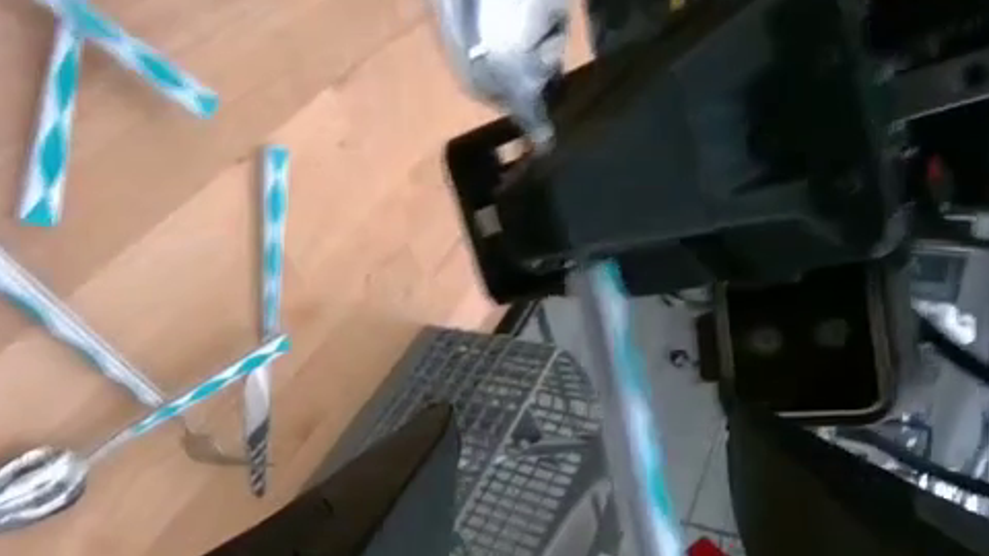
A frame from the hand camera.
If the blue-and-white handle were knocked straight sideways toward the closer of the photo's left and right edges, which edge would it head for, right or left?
right
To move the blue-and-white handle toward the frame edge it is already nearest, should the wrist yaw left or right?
left
